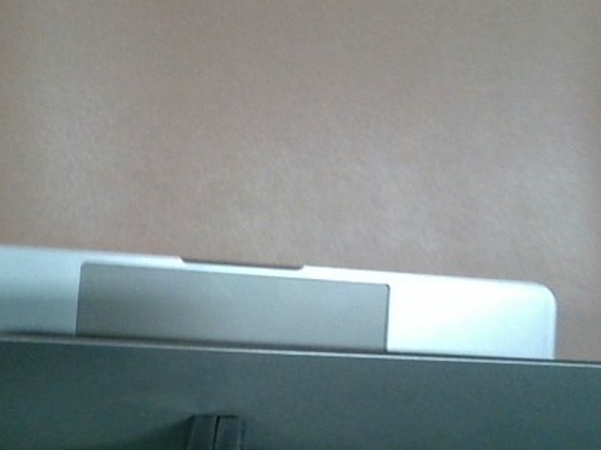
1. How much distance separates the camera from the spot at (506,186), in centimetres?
roughly 28.5 cm
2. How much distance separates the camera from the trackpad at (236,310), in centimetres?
roughly 24.5 cm
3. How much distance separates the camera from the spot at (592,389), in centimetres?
roughly 17.4 cm
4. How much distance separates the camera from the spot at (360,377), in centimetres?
roughly 16.1 cm
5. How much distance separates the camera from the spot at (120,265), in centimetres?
roughly 23.4 cm
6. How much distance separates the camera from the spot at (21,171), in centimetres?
roughly 23.1 cm
